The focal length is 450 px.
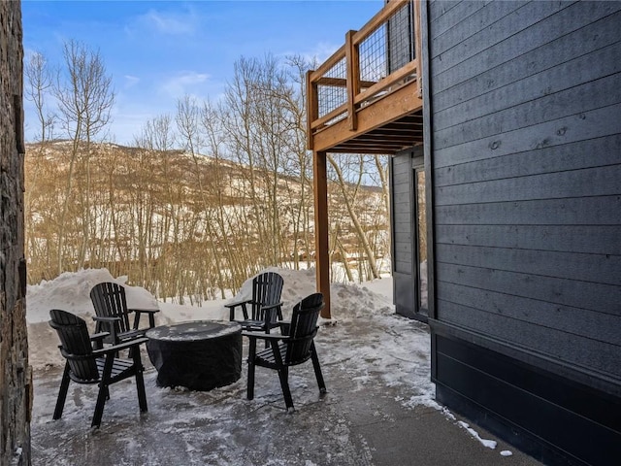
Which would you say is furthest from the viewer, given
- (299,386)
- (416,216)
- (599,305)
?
(416,216)

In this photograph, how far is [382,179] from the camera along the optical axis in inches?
440

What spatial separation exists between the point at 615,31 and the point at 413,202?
4127 millimetres

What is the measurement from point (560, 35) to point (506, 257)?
1195mm

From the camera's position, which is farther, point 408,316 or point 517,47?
point 408,316

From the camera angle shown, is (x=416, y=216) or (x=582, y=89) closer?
(x=582, y=89)

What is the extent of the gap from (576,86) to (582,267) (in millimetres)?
865

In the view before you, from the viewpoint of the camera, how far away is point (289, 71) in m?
9.37

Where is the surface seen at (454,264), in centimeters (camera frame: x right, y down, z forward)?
(99, 22, 312)

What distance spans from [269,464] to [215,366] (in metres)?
1.30

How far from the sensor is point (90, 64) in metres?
7.79

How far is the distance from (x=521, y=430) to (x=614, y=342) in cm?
86

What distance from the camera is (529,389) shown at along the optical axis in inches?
98.7

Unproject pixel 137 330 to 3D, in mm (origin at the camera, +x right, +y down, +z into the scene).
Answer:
(-1660, 935, 4352)

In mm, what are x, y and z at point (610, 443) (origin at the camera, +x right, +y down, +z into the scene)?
(1359, 951, 2055)

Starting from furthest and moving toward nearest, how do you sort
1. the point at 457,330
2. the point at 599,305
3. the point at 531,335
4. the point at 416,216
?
the point at 416,216
the point at 457,330
the point at 531,335
the point at 599,305

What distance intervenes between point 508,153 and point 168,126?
770cm

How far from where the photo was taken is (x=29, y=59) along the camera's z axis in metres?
7.63

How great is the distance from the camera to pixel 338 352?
461 cm

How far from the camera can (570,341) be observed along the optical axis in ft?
7.34

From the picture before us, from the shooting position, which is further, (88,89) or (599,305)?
(88,89)

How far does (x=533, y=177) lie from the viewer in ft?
8.01

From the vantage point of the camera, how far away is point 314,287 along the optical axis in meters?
6.66
